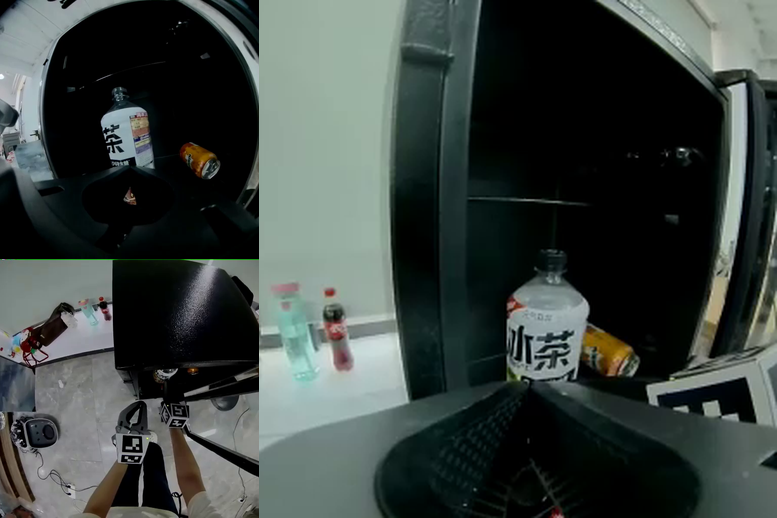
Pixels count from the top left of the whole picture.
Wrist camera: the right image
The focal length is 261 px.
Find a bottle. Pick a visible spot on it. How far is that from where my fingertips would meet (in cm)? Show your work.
Where the fingertips would meet: at (544, 370), depth ≈ 11.0 cm
Bottle: at (545, 328), depth ≈ 23.7 cm
Ahead = object depth - fingertip depth = 23.7 - 11.0 = 12.7 cm
Right of the fingertips ≈ 0.9 cm
Down from the fingertips ≈ 2.0 cm
Total distance = √(ahead² + right² + down²) = √(12.7² + 0.9² + 2.0²) = 12.9 cm
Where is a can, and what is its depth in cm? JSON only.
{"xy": [606, 356], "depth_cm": 39.3}
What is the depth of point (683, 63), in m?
0.201
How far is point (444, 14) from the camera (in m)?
0.094
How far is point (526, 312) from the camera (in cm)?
24.1
